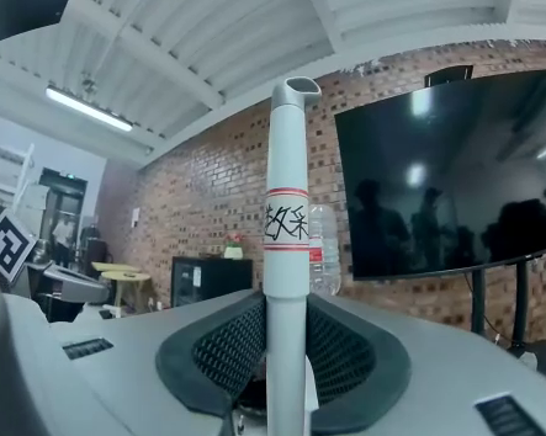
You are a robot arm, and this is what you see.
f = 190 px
From this vantage point, how far off is pixel (192, 117)?
1. 125 cm
2. 239 cm
-> 2
How far into the scene is the handle at pixel (287, 285), counting from the camera?
1. 9 cm
2. 19 cm
-> 1
how far is the handle at pixel (287, 285) from pixel (195, 112) in real life
1. 297 cm
2. 769 cm
3. 478 cm
4. 185 cm
-> 1
Quick one: depth of pixel (195, 112)?
1. 235 cm
2. 74 cm
3. 132 cm
4. 41 cm
-> 1
Is pixel (397, 219) nearer to the camera than pixel (265, 86), or the other way round?
1. pixel (397, 219)
2. pixel (265, 86)
-> 1
What distance is pixel (121, 134) from the camera at?
1. 25 cm
2. 119 cm
3. 261 cm
4. 55 cm
-> 3
Give me the direct distance from pixel (150, 269) to pixel (192, 117).
1. 97 cm
2. 335 cm
3. 147 cm
4. 222 cm
-> 4
Tell me how far into the scene pixel (150, 269) sits, measured from the camera.
1. 496 cm
2. 339 cm
3. 232 cm
4. 158 cm
-> 3
